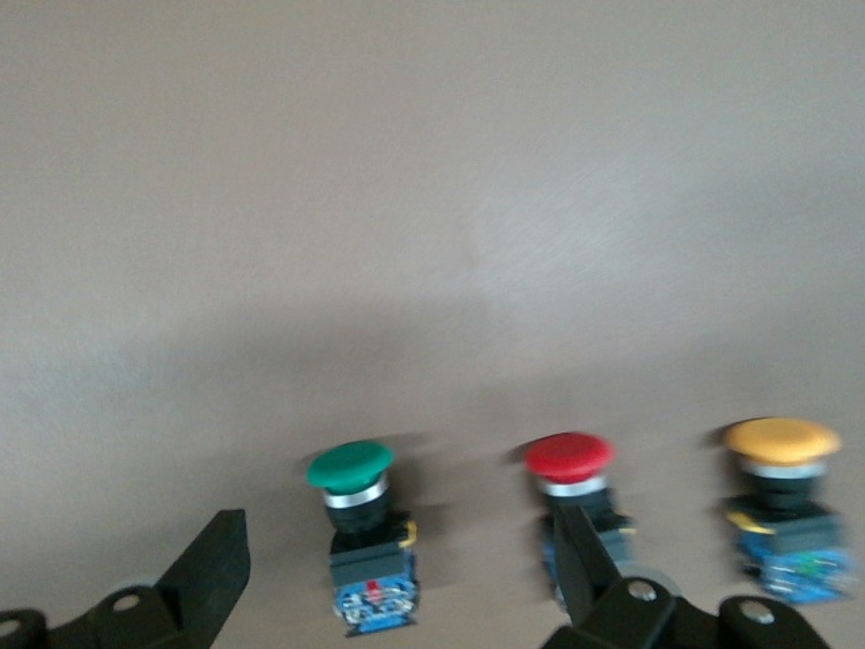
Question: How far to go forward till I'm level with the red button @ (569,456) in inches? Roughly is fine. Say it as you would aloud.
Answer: three inches

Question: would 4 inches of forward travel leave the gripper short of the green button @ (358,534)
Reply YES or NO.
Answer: NO

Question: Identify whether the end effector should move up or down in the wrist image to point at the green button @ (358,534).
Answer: down

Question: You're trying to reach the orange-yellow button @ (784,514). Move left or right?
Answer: right

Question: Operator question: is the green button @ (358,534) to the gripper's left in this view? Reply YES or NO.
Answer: YES

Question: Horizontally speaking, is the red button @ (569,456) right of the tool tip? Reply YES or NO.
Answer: YES

